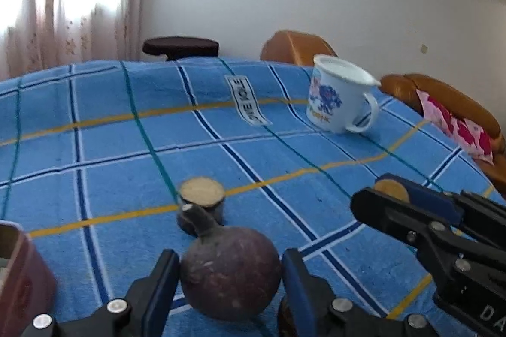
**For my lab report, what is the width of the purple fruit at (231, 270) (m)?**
0.045m

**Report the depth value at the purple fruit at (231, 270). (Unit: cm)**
10.3cm

